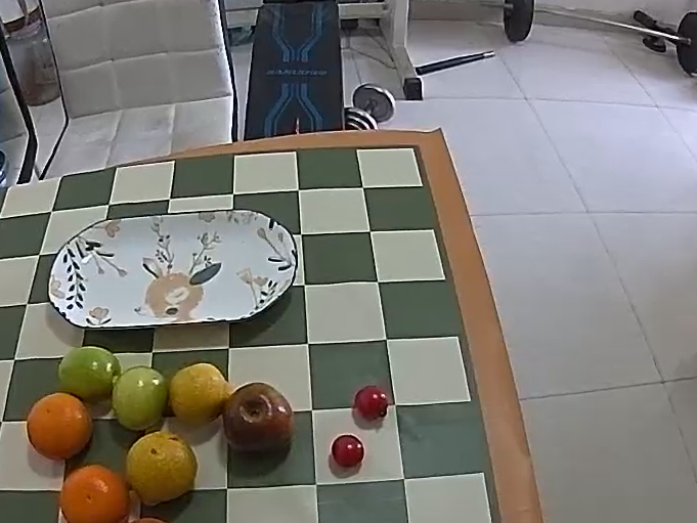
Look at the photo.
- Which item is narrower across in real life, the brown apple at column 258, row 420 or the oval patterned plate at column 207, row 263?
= brown apple
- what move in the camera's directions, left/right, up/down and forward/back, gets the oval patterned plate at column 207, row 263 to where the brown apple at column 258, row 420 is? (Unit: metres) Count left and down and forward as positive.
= (-0.068, 0.161, -0.160)
